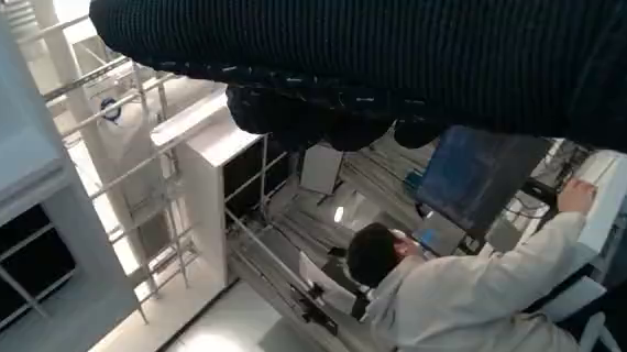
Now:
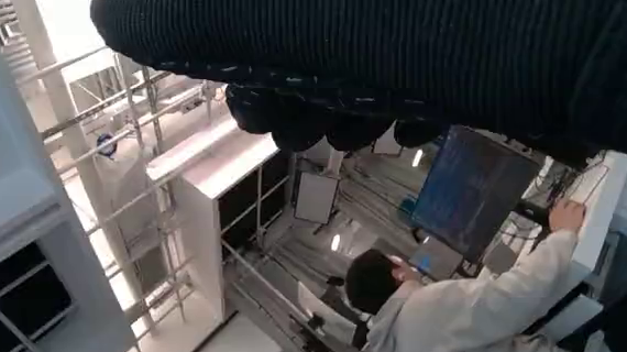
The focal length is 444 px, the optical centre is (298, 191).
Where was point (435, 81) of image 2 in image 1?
on the gripper
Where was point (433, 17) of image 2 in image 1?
on the gripper
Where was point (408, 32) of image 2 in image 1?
on the gripper
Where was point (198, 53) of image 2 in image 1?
on the gripper
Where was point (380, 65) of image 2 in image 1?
on the gripper
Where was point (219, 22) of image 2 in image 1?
on the gripper
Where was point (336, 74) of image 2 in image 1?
on the gripper
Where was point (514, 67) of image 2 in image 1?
on the gripper
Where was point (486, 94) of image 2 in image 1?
on the gripper
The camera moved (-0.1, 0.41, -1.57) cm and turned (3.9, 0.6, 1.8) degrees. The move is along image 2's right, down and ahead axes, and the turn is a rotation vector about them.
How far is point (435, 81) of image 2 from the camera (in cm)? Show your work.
Same point in image 1: it moves with the camera, so can't triangulate
Estimated depth ≈ 6.1 cm
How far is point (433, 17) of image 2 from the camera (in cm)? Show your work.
Same point in image 1: it moves with the camera, so can't triangulate
Estimated depth ≈ 5.8 cm
